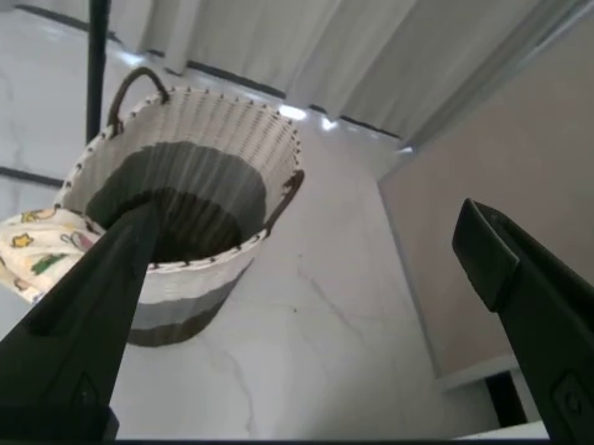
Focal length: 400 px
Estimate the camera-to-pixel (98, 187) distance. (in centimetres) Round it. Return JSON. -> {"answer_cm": 66}
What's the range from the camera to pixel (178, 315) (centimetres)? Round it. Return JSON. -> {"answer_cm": 73}
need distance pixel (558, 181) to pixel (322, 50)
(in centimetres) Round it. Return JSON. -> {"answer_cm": 90}
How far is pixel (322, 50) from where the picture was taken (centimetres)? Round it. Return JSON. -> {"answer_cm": 149}
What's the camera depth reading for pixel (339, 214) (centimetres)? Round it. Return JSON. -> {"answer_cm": 144}
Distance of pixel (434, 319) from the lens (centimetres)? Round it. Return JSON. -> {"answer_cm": 129}
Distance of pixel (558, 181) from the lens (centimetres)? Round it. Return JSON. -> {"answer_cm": 108}
